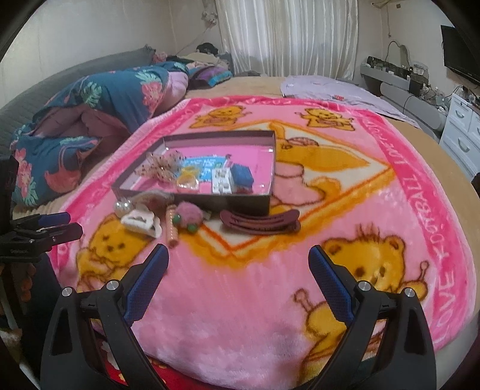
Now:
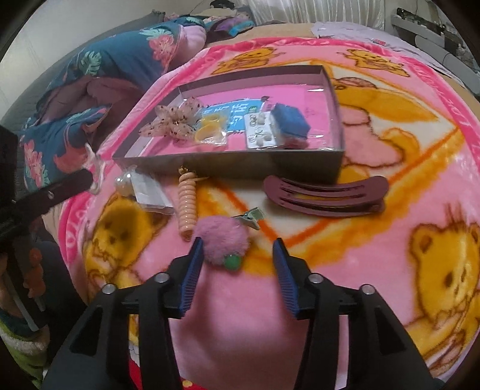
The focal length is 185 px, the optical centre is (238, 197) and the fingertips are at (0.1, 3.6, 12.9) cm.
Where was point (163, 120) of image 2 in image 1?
[153, 165]
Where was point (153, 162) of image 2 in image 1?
[143, 195]
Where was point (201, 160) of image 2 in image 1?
[180, 197]
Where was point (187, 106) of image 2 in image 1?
[171, 157]
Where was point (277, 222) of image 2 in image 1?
[228, 237]
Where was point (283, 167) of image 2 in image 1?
[234, 205]
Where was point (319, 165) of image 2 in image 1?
[257, 204]
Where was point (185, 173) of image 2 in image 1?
[169, 205]
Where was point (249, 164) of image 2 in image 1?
[213, 202]
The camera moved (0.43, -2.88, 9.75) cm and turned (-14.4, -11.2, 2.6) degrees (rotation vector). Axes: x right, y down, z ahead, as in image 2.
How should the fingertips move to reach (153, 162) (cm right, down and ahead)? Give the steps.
Match in image 1: (143, 195)
Lens distortion: too large to triangulate
Estimated depth ≈ 19.8 cm
Right of the camera ≈ -10.0 cm
Down from the camera ≈ -4.1 cm
Offset = (right, down, depth) - fingertips = (-10.0, -4.1, 19.8) - (0.1, 3.6, 12.9) = (-10.1, -7.7, 6.9) cm
Between the fingers? no
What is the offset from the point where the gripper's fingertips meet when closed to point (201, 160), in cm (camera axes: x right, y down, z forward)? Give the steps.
Match in image 1: (180, 197)
Lens distortion: too large to triangulate
Estimated depth ≈ 17.0 cm
Right of the camera = (x - centre x) × depth / focal length = (201 - 238) × 17.0 / 185 = -3.4 cm
Down from the camera = (y - centre y) × depth / focal length = (160 - 197) × 17.0 / 185 = -3.4 cm
Offset = (right, down, depth) - fingertips = (-3.4, -3.4, 17.0) - (0.1, 3.6, 12.9) = (-3.5, -7.0, 4.1) cm
Between the fingers? no
